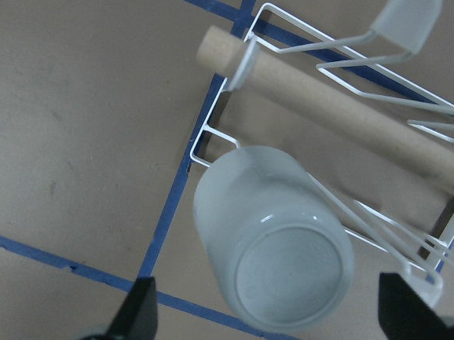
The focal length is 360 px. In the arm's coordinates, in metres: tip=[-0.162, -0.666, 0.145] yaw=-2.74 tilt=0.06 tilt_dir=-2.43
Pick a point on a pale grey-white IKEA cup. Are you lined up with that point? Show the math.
Pale grey-white IKEA cup: at (272, 262)
Where the gripper would land: (265, 285)
Error right in the image ≈ 0.002 m
Error up in the image ≈ 0.017 m
Image right, in the arm's axes = (cos(yaw), sin(yaw)) = (cos(-2.74), sin(-2.74)) = (-0.920, -0.391)
Image up, in the arm's axes = (-sin(yaw), cos(yaw)) = (0.391, -0.920)
Move = error right × image right + error up × image up = 0.002 × (-0.920, -0.391) + 0.017 × (0.391, -0.920) = (0.005, -0.016) m
Target = tip + move = (-0.162, -0.666) + (0.005, -0.016) = (-0.157, -0.682) m
Length of the move = √(0.005² + (-0.016)²) = 0.017 m
Lined up (within 0.02 m)? 0.017 < 0.02, so yes
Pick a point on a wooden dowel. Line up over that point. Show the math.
Wooden dowel: at (338, 112)
Where the gripper would land: (265, 285)
Error right in the image ≈ 0.021 m
Error up in the image ≈ 0.075 m
Image right, in the arm's axes = (cos(yaw), sin(yaw)) = (cos(-2.74), sin(-2.74)) = (-0.920, -0.391)
Image up, in the arm's axes = (-sin(yaw), cos(yaw)) = (0.391, -0.920)
Move = error right × image right + error up × image up = 0.021 × (-0.920, -0.391) + 0.075 × (0.391, -0.920) = (0.010, -0.077) m
Target = tip + move = (-0.162, -0.666) + (0.010, -0.077) = (-0.152, -0.743) m
Length of the move = √(0.010² + (-0.077)²) = 0.078 m
Lined up already (within 0.02 m)? 0.078 ≥ 0.02, so no
